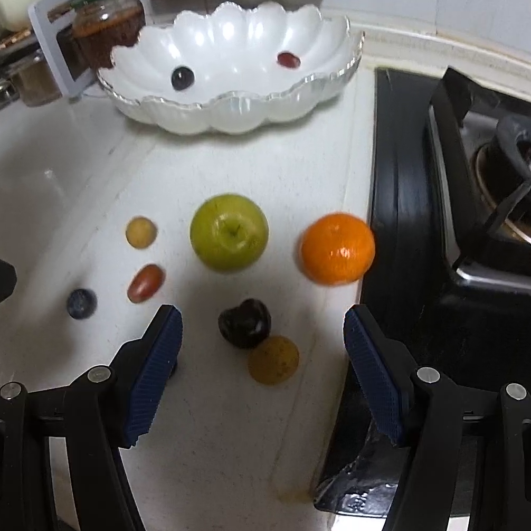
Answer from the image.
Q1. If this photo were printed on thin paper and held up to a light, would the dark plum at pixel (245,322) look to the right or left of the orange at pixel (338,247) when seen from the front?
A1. left

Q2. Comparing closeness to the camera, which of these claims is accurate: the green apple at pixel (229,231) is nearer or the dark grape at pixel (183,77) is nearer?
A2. the green apple is nearer

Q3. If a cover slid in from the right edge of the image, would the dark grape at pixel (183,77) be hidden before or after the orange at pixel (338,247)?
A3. after

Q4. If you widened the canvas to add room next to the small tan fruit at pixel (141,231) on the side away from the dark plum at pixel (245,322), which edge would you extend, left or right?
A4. left

